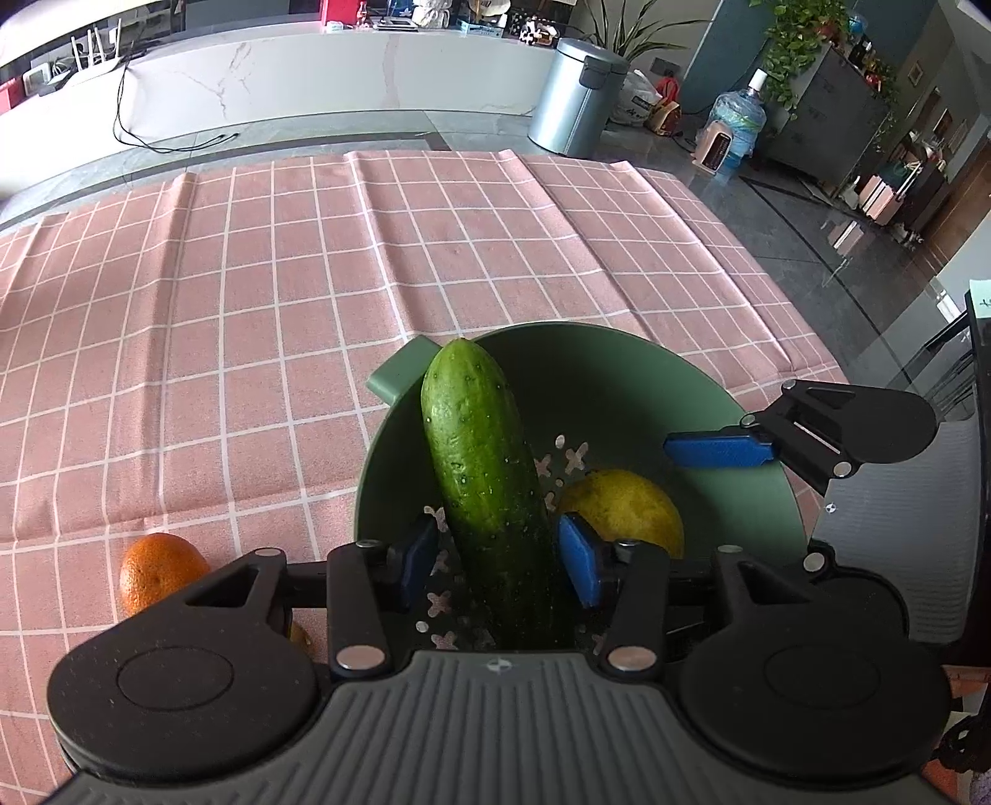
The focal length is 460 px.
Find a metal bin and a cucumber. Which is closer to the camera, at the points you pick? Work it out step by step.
Metal bin: pixel (579, 93), depth ~ 117.6 cm
Cucumber: pixel (484, 470), depth ~ 15.6 cm
Comparison: 15.6 < 117.6
Closer: cucumber
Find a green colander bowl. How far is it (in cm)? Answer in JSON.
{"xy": [619, 384], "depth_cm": 22.6}
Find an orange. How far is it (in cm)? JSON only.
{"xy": [161, 569], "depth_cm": 14.3}
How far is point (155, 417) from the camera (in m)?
0.209
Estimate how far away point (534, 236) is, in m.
0.374
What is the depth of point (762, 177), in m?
2.056
